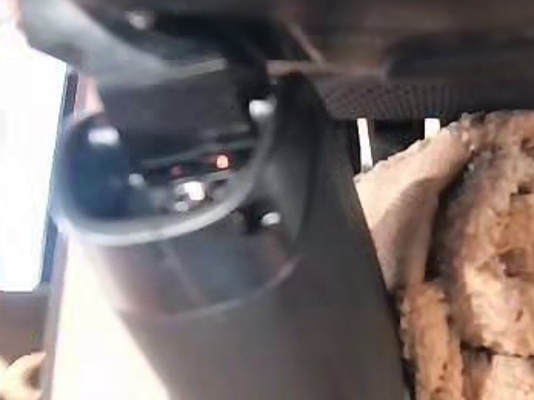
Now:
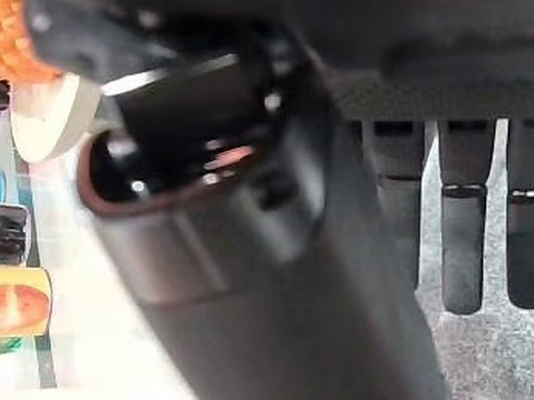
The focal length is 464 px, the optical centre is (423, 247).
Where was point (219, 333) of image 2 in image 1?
on the gripper
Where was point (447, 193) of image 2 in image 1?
moved
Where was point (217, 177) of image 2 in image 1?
moved
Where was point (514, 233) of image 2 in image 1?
moved
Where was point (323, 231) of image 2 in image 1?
on the gripper
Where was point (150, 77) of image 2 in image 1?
moved
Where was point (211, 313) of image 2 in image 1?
on the gripper
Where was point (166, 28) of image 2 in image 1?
on the gripper
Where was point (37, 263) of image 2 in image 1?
hidden
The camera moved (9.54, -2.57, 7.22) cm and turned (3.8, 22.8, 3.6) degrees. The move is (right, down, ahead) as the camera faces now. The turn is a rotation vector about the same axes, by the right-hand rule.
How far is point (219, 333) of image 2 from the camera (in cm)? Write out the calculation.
In image 1: it moves with the camera, so can't triangulate
Depth by eye ≈ 6.4 cm
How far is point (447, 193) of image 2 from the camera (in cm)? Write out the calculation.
In image 1: it moved, so can't triangulate
Depth by eye ≈ 13.7 cm
